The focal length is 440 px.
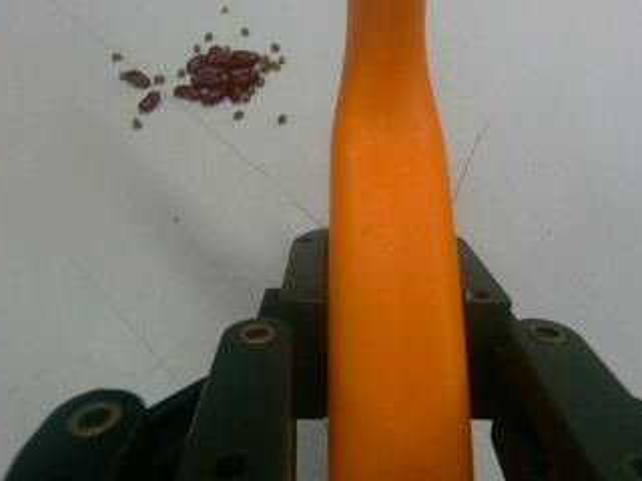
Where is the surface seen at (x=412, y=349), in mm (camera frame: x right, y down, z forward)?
(15, 18, 71)

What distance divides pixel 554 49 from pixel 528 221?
5.49 inches

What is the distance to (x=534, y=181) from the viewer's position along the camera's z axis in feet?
0.724

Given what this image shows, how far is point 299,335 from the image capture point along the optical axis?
80 millimetres

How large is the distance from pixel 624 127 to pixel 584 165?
42 mm

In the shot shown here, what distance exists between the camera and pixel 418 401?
0.067m

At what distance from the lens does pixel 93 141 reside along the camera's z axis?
231 mm

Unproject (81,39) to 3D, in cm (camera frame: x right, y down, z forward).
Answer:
(-14.7, -12.4, 27.1)

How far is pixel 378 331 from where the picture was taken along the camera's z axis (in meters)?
0.073

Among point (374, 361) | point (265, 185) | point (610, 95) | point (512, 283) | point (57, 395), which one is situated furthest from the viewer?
point (610, 95)

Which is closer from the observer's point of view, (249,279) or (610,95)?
(249,279)

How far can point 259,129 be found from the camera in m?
0.236

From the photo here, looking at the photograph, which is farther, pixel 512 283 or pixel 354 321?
pixel 512 283

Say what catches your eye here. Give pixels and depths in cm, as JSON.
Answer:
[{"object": "beans", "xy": [215, 77], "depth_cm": 24.8}]

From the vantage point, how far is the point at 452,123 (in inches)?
9.45

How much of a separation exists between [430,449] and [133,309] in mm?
154

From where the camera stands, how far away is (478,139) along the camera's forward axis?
23.5cm

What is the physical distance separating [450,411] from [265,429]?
0.030 metres
